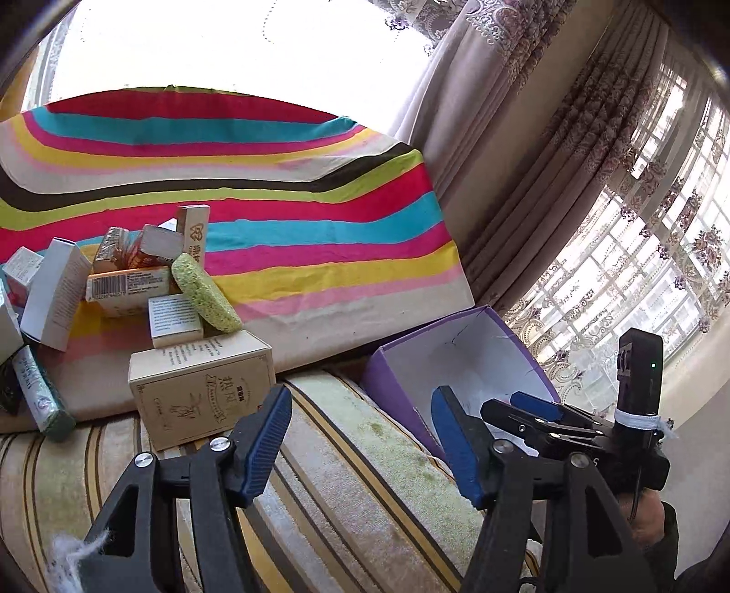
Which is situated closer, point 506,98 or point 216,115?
point 216,115

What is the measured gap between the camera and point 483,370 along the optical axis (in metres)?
0.506

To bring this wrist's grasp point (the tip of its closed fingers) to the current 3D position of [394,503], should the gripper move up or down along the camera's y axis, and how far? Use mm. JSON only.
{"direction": "down", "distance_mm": 82}

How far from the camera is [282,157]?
1.817 feet

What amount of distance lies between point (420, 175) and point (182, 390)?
54.4 centimetres

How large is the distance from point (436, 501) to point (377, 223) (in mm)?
467

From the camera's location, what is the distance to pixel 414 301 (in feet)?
1.289

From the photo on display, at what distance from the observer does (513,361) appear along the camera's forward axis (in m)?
0.463

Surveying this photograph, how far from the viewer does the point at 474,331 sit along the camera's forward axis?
50.6 cm

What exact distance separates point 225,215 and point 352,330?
0.244m

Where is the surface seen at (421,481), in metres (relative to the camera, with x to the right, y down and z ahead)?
(0.042, 0.115, 0.167)

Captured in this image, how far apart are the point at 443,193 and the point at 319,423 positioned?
769 millimetres

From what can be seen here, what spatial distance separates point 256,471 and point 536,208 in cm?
109.2

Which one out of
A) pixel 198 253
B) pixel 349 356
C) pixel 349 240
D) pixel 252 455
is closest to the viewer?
pixel 252 455

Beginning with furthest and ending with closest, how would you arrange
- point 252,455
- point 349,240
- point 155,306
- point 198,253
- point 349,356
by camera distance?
1. point 349,240
2. point 349,356
3. point 198,253
4. point 155,306
5. point 252,455

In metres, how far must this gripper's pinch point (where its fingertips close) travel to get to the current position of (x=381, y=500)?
0.081

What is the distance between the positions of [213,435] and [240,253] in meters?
0.218

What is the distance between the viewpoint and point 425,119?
495mm

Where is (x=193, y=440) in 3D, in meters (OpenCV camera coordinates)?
(-0.107, 0.080, 0.143)

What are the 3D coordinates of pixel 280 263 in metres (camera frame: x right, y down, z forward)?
(-0.095, -0.061, 0.322)

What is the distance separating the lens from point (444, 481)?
0.173 metres

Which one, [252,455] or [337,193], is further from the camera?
[337,193]

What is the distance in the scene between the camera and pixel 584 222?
0.818 metres

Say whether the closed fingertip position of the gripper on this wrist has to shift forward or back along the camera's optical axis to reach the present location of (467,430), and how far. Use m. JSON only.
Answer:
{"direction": "back", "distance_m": 0.051}

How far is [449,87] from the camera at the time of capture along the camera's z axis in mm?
431

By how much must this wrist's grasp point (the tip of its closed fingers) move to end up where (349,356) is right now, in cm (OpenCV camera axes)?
(-1.1, 1.0, 17.0)

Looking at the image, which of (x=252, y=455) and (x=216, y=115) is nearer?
(x=252, y=455)
